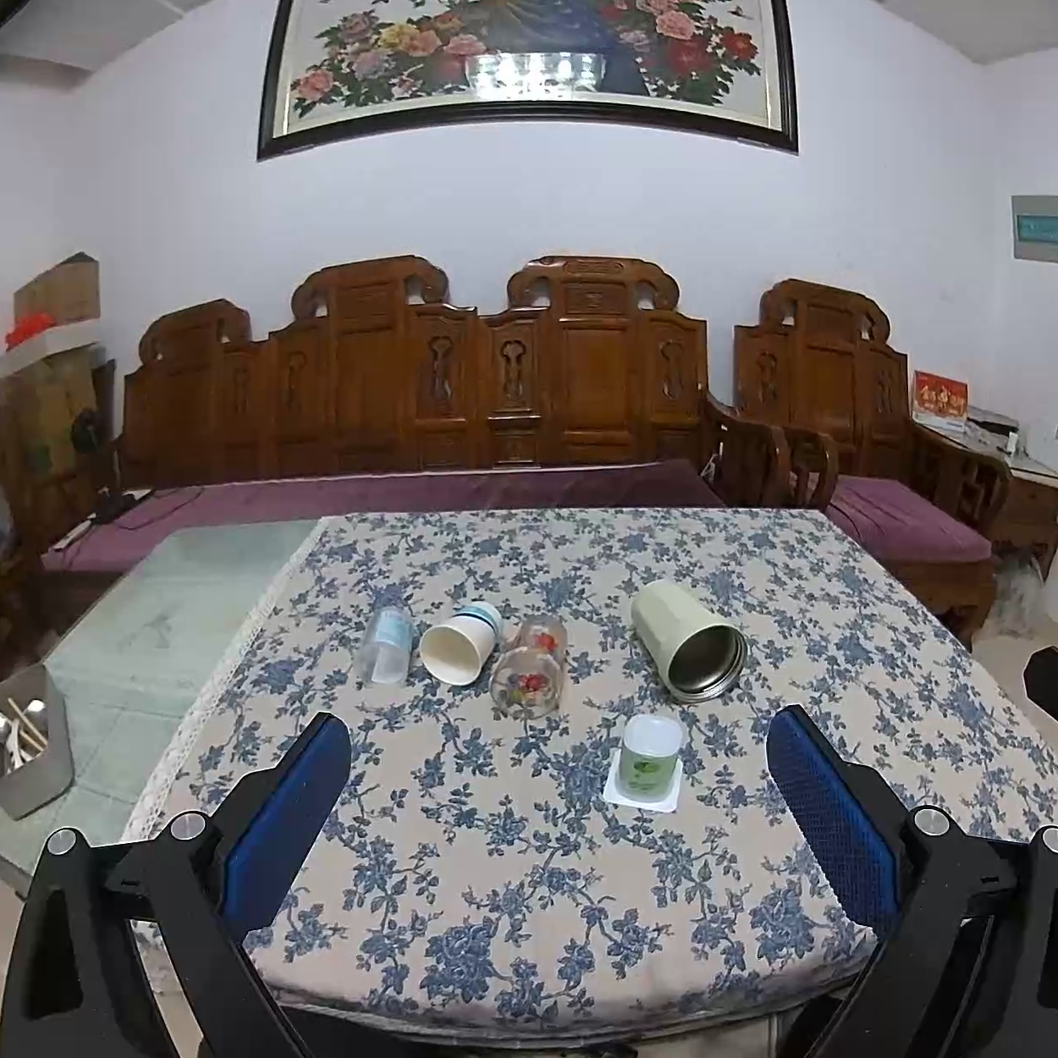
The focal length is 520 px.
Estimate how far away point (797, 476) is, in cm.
113.9
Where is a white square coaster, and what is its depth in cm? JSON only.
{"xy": [658, 804], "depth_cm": 40.0}
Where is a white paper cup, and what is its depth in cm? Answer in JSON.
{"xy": [459, 642], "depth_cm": 51.4}
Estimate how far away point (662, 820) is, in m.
0.38
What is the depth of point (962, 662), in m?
0.54
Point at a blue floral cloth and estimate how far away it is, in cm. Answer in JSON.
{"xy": [562, 840], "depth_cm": 37.0}
